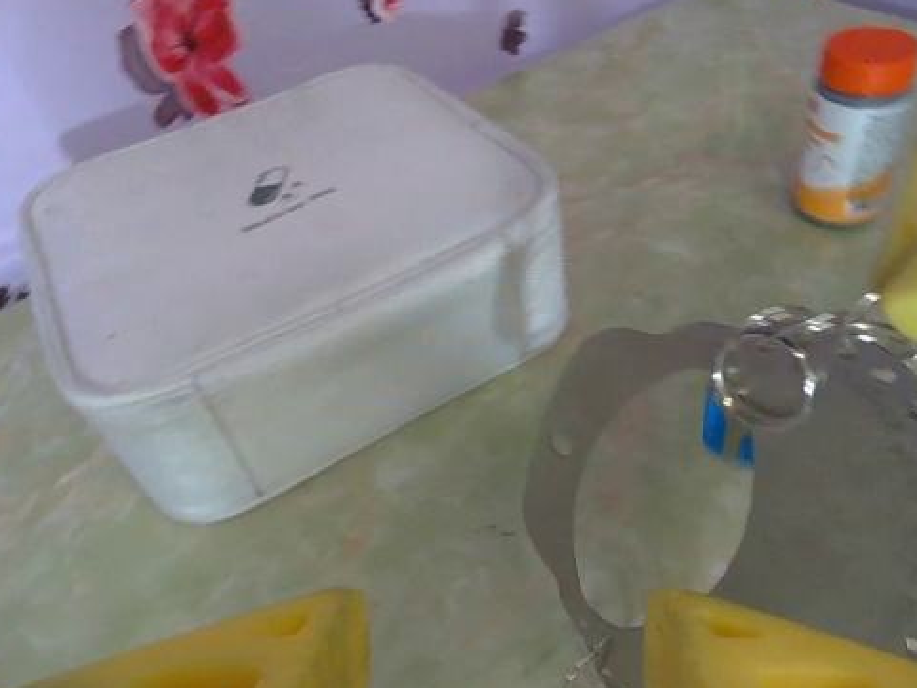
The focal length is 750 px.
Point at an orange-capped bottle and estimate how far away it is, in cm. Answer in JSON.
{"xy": [870, 63], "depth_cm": 40.4}
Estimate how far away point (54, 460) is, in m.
0.408
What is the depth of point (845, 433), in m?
0.170
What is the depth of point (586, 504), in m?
0.352
